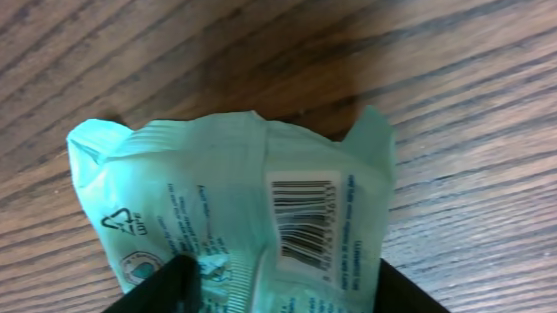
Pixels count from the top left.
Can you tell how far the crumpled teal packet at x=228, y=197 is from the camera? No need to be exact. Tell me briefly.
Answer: The depth is 7 centimetres.
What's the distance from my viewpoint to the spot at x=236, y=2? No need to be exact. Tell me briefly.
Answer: That's 8 centimetres.
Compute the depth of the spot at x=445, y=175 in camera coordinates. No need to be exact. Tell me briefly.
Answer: About 9 centimetres.
